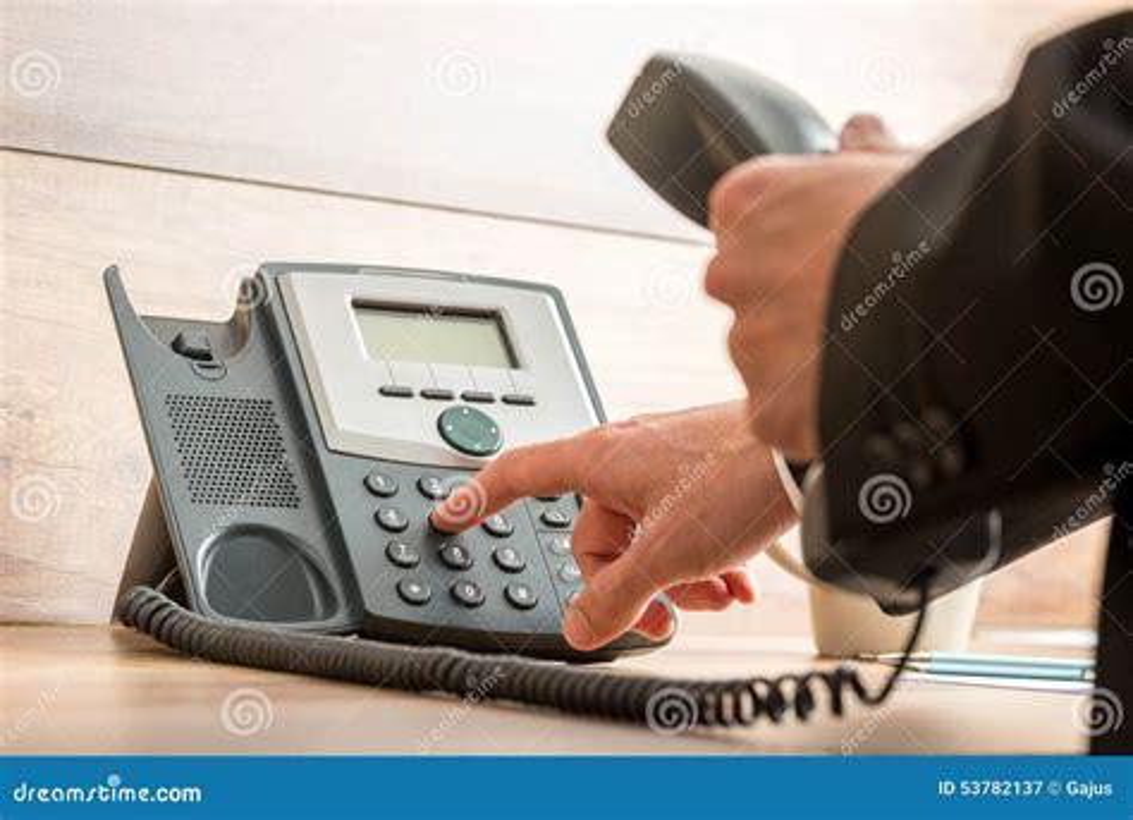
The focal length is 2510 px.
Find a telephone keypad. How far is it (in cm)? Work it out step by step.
Pixel: (469, 560)
Edges: (359, 551), (582, 584)
Apparent span = sqrt((582 - 359)^2 + (584 - 551)^2) = 225 px
Actual span ≈ 8.0 cm
Distance = focal length * actual span / apparent span = 2510 * 8.0 / 225 = 89.2 cm
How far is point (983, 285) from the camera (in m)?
0.651
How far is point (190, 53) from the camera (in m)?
1.065
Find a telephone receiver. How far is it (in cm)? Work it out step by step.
Pixel: (684, 168)
Edges: (670, 53), (919, 608)
Apparent span = sqrt((919 - 670)^2 + (608 - 53)^2) = 608 px
Actual span ≈ 19.8 cm
Distance = focal length * actual span / apparent span = 2510 * 19.8 / 608 = 81.7 cm
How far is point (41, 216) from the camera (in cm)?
101.6
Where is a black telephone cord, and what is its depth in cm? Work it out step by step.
Pixel: (507, 670)
Edges: (120, 613), (880, 699)
Apparent span = sqrt((880 - 120)^2 + (699 - 613)^2) = 765 px
Actual span ≈ 23.2 cm
Distance = focal length * actual span / apparent span = 2510 * 23.2 / 765 = 76.1 cm
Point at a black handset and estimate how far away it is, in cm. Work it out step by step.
Pixel: (708, 125)
Edges: (608, 135), (821, 115)
Apparent span = sqrt((821 - 608)^2 + (135 - 115)^2) = 214 px
Actual span ≈ 7.1 cm
Distance = focal length * actual span / apparent span = 2510 * 7.1 / 214 = 83.3 cm
